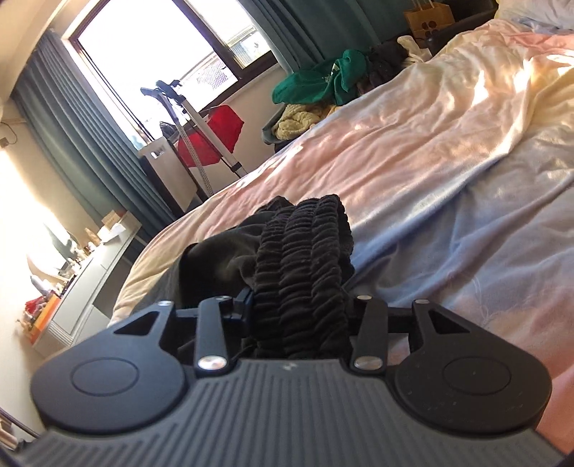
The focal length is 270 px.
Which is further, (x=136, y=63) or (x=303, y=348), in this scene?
(x=136, y=63)

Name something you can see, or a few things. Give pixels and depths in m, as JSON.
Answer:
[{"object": "bed", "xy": [413, 151], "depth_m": 0.352}, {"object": "yellow knit", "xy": [298, 120], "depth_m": 1.353}]

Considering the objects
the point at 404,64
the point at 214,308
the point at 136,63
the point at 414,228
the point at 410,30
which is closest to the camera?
the point at 214,308

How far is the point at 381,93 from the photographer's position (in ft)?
1.69

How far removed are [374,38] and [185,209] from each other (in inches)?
58.47

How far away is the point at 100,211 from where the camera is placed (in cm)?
177.5

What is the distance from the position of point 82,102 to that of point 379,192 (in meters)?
2.10

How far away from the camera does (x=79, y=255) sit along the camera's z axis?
1410mm

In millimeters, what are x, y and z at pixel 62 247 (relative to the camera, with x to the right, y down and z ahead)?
(-1598, 171, 1348)

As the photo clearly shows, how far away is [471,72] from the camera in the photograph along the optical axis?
0.39m

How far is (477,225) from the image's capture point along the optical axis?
19.3 centimetres

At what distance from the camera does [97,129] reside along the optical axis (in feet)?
4.81

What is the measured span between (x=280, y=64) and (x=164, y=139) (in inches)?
33.20

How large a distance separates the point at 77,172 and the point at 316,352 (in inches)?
90.75

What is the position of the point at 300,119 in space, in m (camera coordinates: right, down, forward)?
(0.048, -0.552, 1.345)

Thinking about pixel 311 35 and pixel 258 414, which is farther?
pixel 311 35

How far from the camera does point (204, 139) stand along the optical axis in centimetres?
126.5

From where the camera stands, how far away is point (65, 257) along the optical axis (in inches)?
53.56
